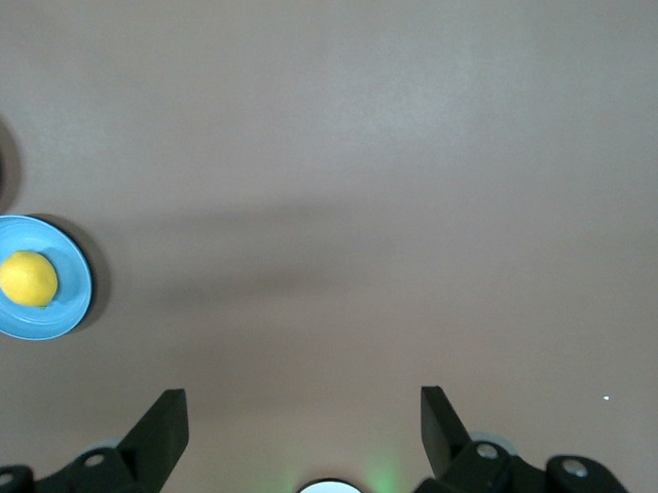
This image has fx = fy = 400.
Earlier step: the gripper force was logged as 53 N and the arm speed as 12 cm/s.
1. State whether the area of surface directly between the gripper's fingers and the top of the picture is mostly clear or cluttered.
Mostly clear
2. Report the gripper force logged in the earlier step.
53 N
3. Is pixel x=597, y=454 out past 100 cm from the camera? Write 1 for yes and 0 for no.
0
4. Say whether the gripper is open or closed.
The gripper is open.
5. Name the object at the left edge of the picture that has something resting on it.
A blue plate
6. distance camera the lemon seen at x=28, y=278
Measure in cm.
56.4 cm.
